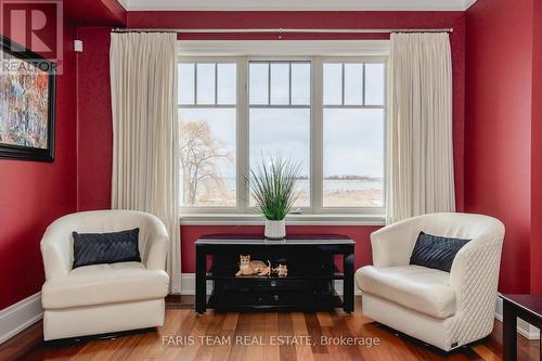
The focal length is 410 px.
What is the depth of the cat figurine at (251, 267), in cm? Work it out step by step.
Opposite edges: (239, 265), (270, 265)
Real size: about 27.4 cm
Size in pixels = 270 - 239 = 31 px
Depth = focal length * real size / size in pixels = 410 * 27.4 / 31 = 362.4 cm
